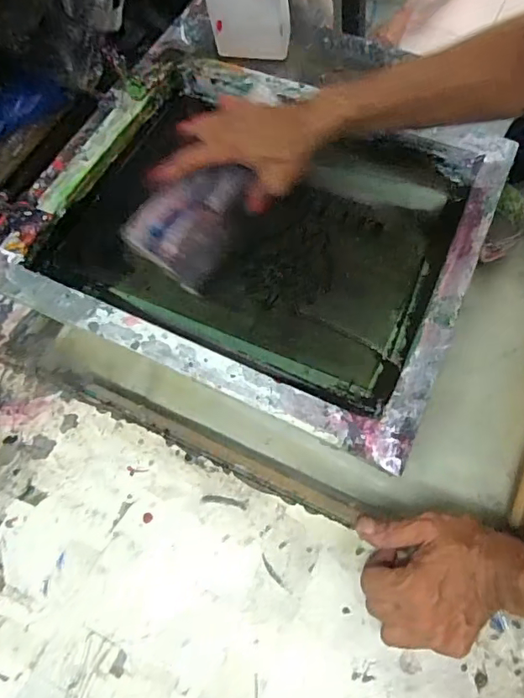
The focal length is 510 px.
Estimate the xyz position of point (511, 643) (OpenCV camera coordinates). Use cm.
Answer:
(20.9, 23.6, 42.9)

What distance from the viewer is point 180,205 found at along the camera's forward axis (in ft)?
1.55

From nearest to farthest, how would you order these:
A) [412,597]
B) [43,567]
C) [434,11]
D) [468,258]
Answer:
[412,597], [468,258], [43,567], [434,11]

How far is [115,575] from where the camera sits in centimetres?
49.4

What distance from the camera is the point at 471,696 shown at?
16.74 inches

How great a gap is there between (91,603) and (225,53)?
629 millimetres

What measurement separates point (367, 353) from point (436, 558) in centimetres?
17.7

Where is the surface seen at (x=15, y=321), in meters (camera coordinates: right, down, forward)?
(-0.246, -0.037, 0.579)

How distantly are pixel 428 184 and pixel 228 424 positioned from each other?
1.090 feet

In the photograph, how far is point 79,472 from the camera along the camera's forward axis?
1.725 ft

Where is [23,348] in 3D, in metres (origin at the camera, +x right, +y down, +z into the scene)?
(-0.234, -0.009, 0.573)

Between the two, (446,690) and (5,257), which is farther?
(5,257)

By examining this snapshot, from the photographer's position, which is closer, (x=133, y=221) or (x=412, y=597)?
(x=412, y=597)

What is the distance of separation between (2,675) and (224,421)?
0.831 ft

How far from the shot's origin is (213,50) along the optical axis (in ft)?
2.20

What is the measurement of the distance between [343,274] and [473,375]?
0.18 m

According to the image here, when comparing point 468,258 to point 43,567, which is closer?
point 468,258

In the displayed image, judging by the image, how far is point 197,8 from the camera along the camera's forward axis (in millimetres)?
675

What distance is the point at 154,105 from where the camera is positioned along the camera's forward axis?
595mm

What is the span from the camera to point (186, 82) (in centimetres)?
60.8

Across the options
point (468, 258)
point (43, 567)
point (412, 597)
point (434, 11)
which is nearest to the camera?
point (412, 597)

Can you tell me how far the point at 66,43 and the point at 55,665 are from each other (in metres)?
0.78

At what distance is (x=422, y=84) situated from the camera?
0.39 metres
